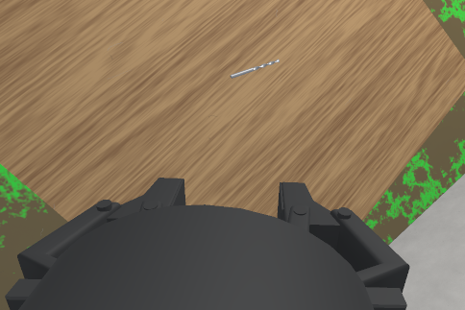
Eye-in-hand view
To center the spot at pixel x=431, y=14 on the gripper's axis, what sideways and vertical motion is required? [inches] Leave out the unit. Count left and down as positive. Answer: (-9.6, -1.7)
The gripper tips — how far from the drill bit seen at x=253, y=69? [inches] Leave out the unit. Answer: 9.8
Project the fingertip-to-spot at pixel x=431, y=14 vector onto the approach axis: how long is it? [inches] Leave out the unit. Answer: 14.6
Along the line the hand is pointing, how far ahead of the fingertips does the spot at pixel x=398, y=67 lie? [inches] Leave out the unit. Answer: 12.6
